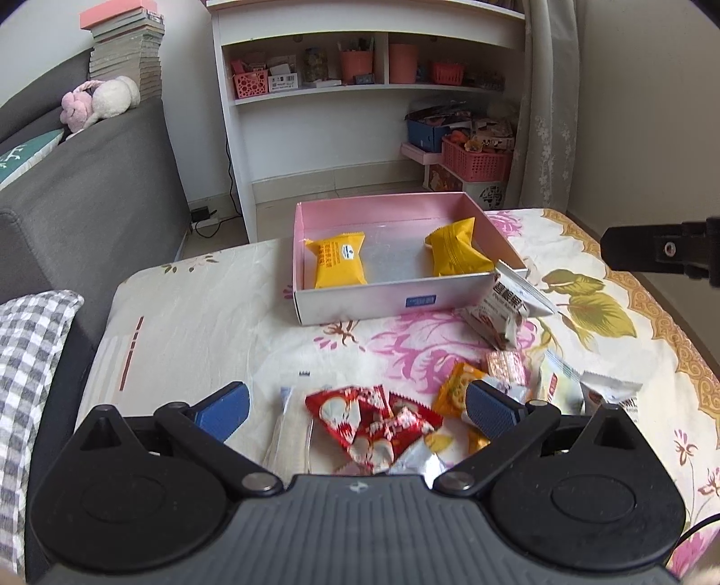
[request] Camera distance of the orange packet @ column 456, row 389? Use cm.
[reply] 26.3
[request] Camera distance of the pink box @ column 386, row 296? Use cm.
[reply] 32.8
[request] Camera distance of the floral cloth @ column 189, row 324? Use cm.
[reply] 34.7
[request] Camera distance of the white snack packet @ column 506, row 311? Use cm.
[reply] 28.6
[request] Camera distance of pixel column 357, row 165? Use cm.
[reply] 126.5
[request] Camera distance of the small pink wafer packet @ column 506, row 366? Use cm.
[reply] 26.9
